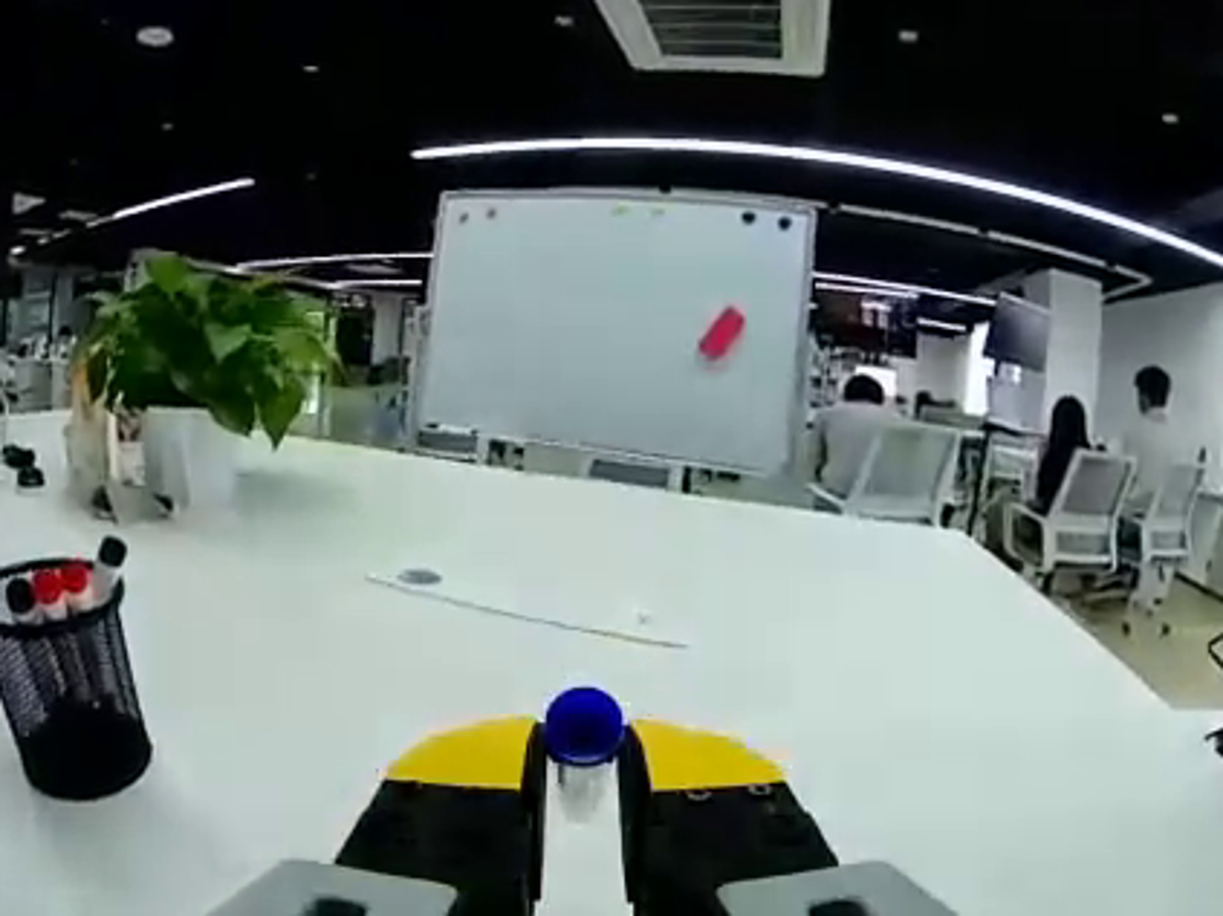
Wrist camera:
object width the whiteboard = 24.5 in
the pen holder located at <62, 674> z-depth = 7.4 in
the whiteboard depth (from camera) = 55.8 in
